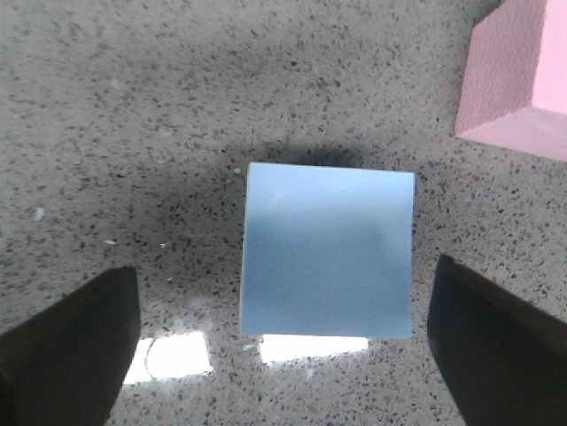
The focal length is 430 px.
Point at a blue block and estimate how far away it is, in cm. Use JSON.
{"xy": [327, 251], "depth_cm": 15.4}
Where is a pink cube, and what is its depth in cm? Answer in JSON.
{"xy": [519, 75], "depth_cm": 17.8}
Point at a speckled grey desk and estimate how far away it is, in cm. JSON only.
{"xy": [133, 133], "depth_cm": 21.0}
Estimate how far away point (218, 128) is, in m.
0.21
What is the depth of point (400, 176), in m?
0.16
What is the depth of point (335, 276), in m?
0.15
